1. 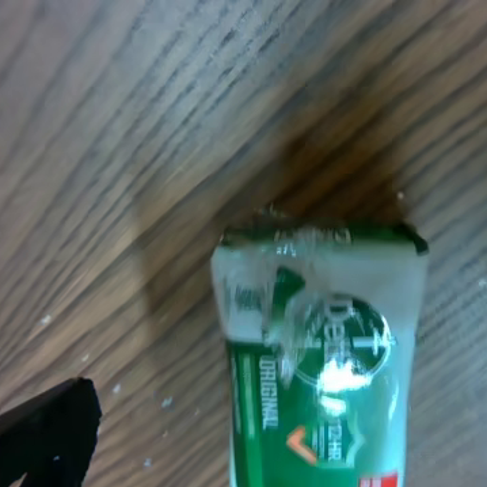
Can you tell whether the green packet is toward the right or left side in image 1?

right

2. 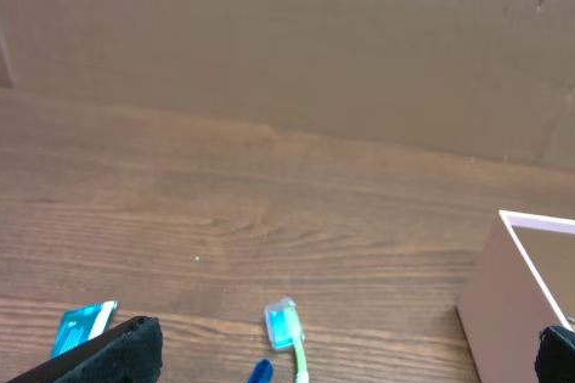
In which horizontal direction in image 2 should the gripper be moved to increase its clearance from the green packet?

right

